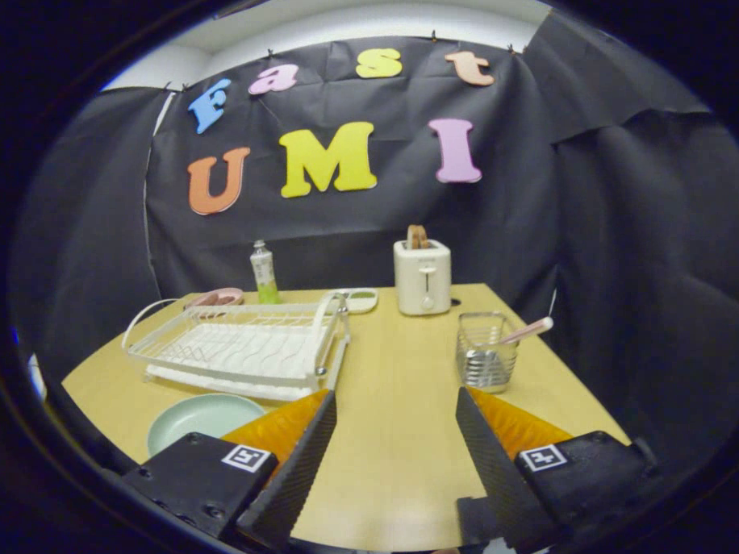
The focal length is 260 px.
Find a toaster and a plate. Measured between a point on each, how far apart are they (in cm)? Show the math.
Toaster: at (419, 264), depth ≈ 56.6 cm
Plate: at (211, 415), depth ≈ 23.8 cm
Difference in the image plane ≈ 39.6 cm
Depth difference = 56.6 - 23.8 = 32.8 cm
Straight-line distance = √(difference in the image plane² + depth difference²) = √(39.6² + 32.8²) = 51.4 cm
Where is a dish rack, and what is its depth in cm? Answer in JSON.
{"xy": [251, 351], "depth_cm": 41.3}
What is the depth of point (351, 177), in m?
0.792
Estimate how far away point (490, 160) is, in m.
0.795
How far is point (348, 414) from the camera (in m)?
0.278
